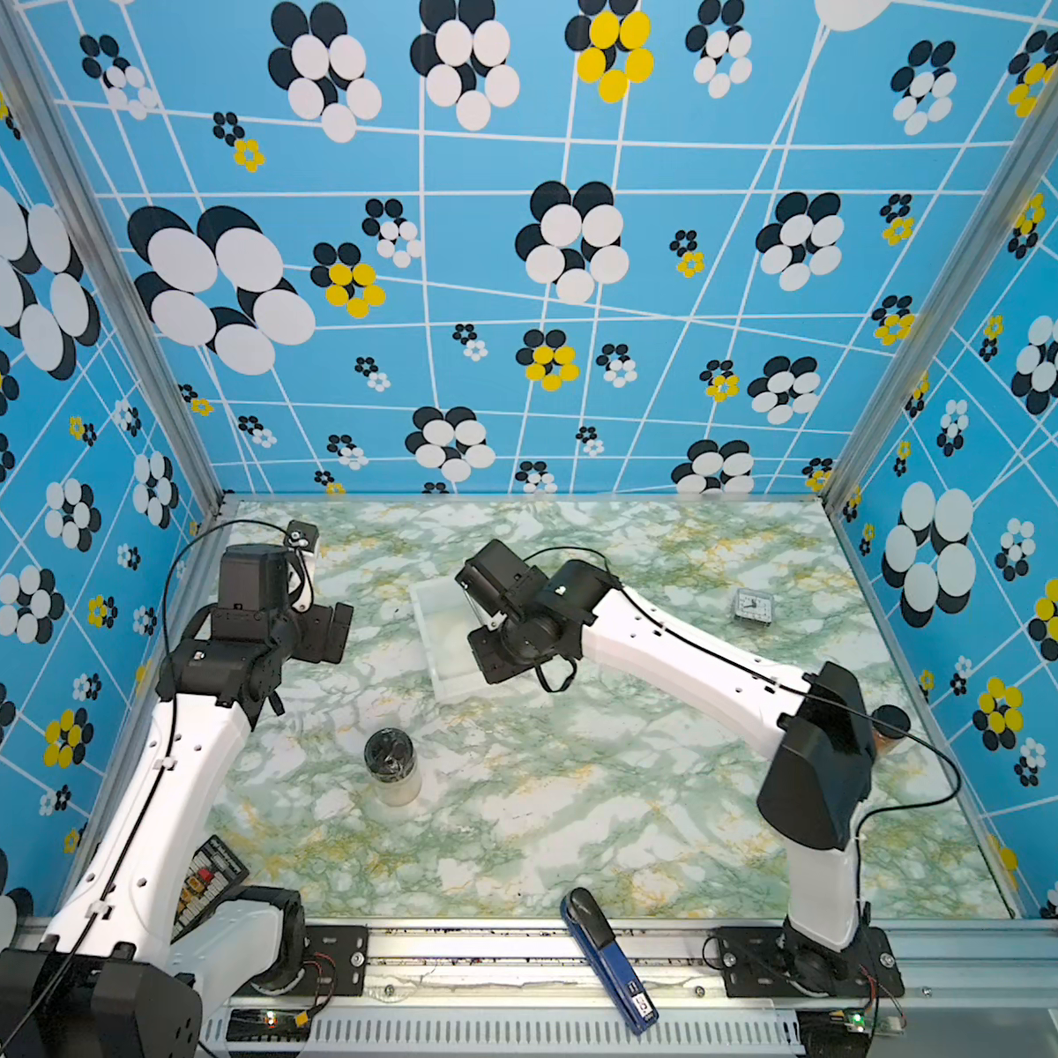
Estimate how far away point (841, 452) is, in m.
1.18
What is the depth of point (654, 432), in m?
1.16
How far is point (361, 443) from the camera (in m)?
1.18
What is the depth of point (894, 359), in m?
1.03
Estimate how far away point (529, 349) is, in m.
1.04
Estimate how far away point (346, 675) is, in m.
0.99
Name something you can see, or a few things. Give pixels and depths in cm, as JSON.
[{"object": "small grey square box", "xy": [756, 607], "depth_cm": 104.1}, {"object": "white jar black lid", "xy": [390, 756], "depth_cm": 79.7}]
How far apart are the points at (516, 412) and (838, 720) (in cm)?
75.1
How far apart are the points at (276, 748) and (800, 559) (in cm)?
91.1
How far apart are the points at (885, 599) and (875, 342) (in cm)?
42.9
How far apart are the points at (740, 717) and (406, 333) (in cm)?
76.7
